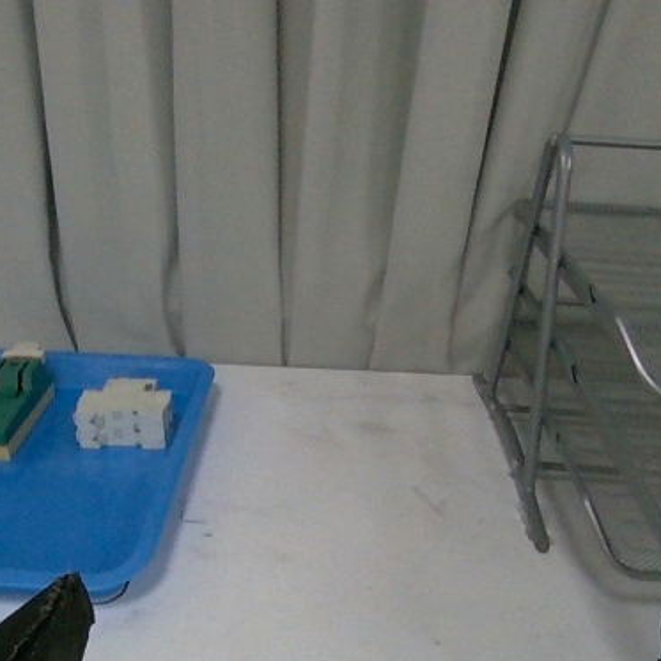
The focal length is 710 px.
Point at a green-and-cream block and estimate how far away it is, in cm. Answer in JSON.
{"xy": [6, 399], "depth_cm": 62.5}
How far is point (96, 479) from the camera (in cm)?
56.8
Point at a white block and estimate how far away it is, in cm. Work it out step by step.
Pixel: (126, 413)
Edge pixels: (75, 413), (172, 413)
Apparent size = 172 - 75 = 97 px
True size ≈ 8.1 cm
Distance = focal length · true size / apparent size = 710 · 8.1 / 97 = 59.3 cm
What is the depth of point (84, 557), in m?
0.49
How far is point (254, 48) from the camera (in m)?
0.57
